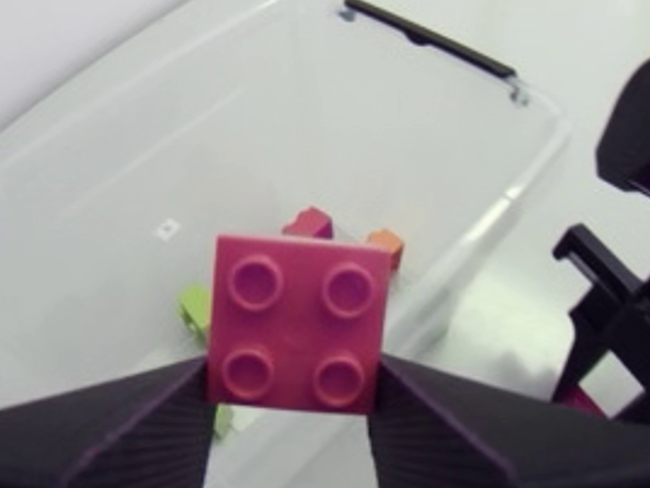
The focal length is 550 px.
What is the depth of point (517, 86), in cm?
23.8
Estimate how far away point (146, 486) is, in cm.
6.3
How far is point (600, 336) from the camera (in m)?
0.259
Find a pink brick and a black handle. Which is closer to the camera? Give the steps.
Pink brick: pixel (299, 297), depth ~ 9.9 cm
Black handle: pixel (413, 30), depth ~ 26.3 cm
Depths: 9.9 < 26.3
Closer to the camera: pink brick
